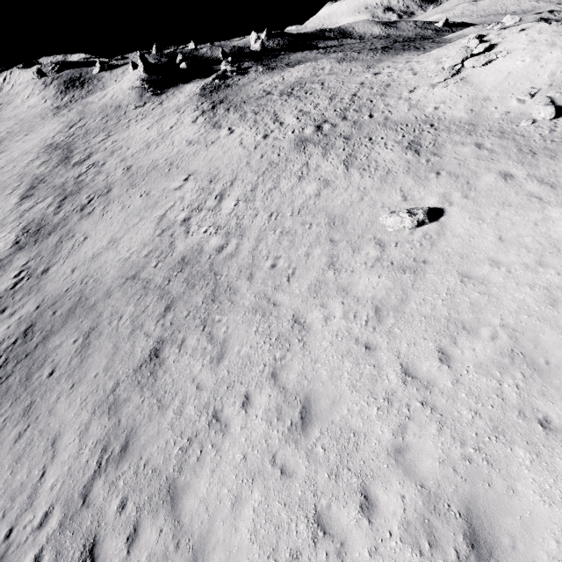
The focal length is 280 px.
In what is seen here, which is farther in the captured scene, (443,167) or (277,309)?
(443,167)

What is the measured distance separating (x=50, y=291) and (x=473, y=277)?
20.5 m

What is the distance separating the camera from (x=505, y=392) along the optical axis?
264 inches

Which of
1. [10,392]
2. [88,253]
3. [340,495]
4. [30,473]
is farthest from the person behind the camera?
[88,253]

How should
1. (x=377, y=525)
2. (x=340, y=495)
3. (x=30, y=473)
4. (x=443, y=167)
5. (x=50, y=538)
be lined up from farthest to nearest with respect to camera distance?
1. (x=443, y=167)
2. (x=30, y=473)
3. (x=50, y=538)
4. (x=340, y=495)
5. (x=377, y=525)

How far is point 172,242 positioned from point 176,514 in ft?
43.5

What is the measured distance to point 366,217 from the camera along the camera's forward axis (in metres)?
13.5

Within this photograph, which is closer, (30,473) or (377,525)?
(377,525)

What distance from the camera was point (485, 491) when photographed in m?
5.61

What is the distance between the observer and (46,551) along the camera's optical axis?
7324 millimetres

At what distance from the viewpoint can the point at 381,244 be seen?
12.0 metres

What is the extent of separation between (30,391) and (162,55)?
278 ft

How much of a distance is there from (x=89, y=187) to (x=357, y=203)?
23792 millimetres

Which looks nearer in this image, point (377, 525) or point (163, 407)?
point (377, 525)

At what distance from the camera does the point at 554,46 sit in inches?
643

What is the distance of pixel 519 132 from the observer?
13.9 metres

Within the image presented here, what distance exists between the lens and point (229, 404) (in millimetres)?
9031

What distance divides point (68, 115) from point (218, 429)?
61336 mm

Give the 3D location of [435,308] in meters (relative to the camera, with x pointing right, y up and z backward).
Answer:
(4.92, -0.88, -8.92)

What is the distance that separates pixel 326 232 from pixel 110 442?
1175 cm

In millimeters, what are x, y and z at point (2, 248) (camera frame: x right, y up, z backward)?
(-20293, 2333, -20453)

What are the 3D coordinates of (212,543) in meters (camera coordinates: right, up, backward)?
(-1.59, -6.12, -6.56)

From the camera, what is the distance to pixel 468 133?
15.4 meters
